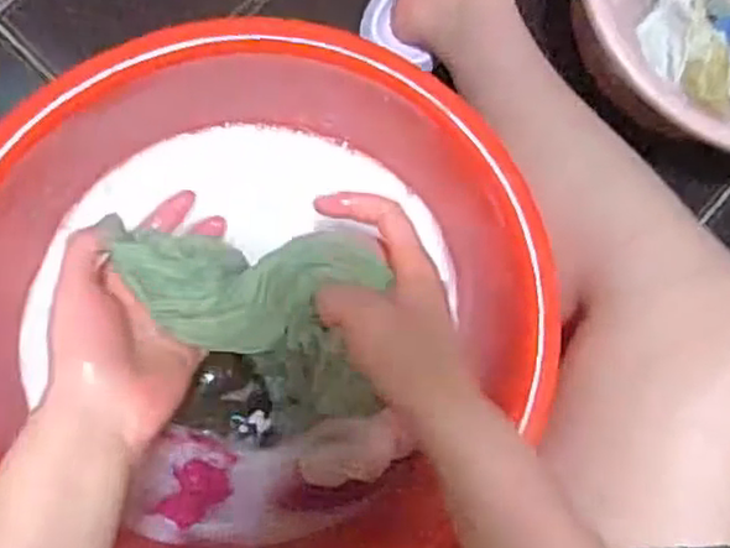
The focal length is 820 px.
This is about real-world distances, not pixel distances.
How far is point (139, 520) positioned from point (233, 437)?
3.23 inches

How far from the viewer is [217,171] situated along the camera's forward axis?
0.598 m

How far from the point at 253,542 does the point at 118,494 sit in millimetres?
201

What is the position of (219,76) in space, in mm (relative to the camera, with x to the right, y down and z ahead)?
(-103, -140, 578)

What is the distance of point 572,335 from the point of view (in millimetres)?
523

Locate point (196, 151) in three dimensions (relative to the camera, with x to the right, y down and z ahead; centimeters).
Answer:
(-12.3, -8.9, 59.4)

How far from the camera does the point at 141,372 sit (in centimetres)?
41.9

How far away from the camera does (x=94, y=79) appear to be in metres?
0.461

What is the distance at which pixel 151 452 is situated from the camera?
555 millimetres

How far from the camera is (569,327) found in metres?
0.530

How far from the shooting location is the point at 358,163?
1.967 feet

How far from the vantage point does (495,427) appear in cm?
39.1

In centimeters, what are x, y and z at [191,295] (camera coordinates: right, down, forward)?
(-9.3, 1.1, 43.8)

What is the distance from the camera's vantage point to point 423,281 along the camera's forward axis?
0.429 meters
